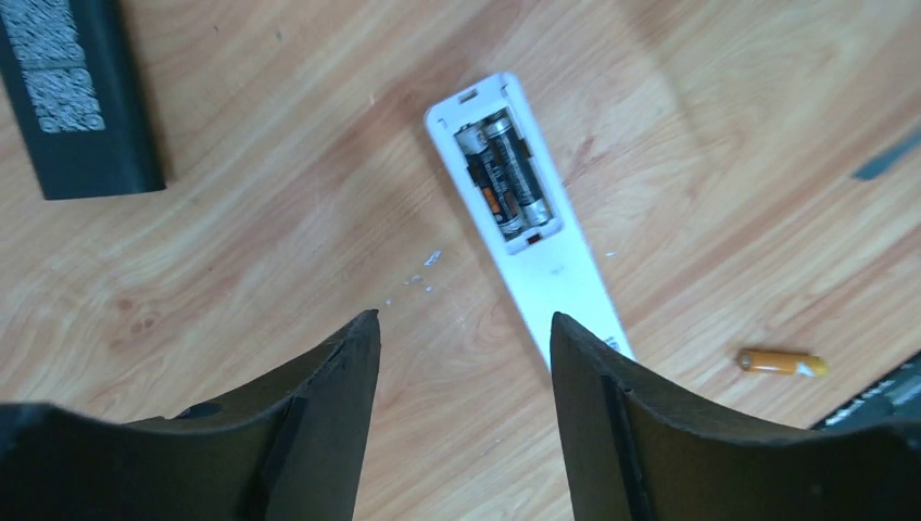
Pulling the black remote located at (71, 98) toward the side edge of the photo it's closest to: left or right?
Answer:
Left
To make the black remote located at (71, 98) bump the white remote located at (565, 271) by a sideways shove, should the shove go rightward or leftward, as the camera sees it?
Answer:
Rightward
